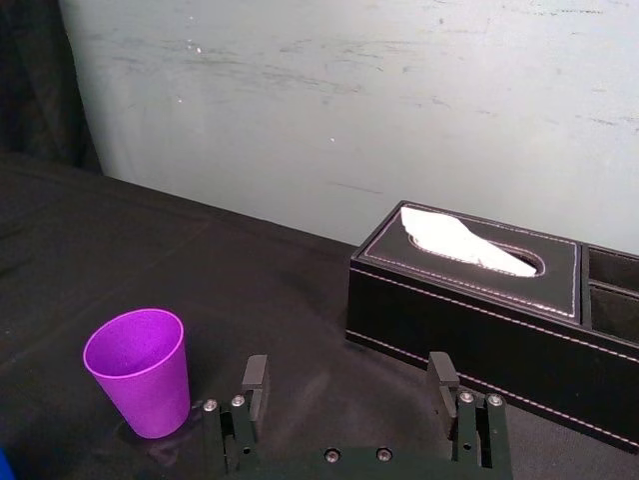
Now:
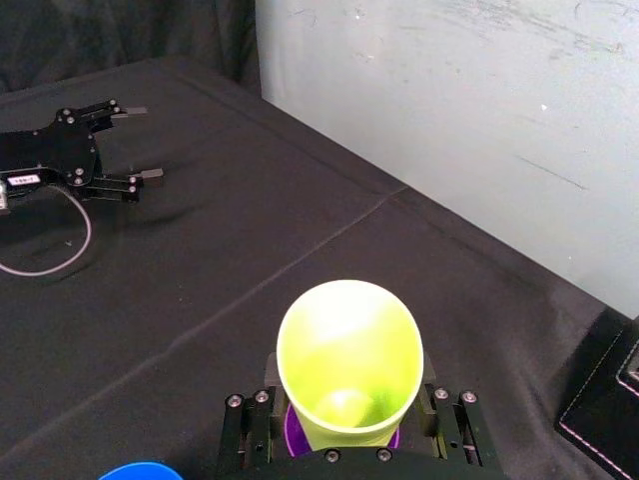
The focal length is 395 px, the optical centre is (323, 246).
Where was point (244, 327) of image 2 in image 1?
[75, 338]
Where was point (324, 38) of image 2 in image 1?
[157, 123]
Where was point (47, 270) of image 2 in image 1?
out of view
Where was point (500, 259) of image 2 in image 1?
[305, 243]
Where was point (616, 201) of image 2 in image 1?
[403, 196]
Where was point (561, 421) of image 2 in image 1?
[347, 328]
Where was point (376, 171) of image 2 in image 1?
[203, 206]
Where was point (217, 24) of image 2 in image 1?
[47, 123]
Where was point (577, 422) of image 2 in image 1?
[352, 321]
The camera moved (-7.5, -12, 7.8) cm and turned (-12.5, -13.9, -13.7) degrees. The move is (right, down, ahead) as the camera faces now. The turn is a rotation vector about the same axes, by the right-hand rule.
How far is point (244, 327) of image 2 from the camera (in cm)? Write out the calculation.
Match in image 1: (75, 338)
Lens distortion: small
Corrected for the turn = (75, 338) rotated by (12.5, 13.9, 13.7) degrees = (191, 202)
Disparity in y = 202 - 327 = -125 px
Pixels from centre = 202 - 246 = -44 px
Depth = (focal length * move down - pixels from centre * move ahead) / disparity = (395 * (-12) - (-44) * 7.8) / (-125) = (-4740 - (-343.2)) / (-125) = -4396.8 / (-125) = 35.2 cm
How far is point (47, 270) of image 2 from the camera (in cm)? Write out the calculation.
Match in image 1: out of view, so can't triangulate
Depth by eye ≈ 38.8 cm
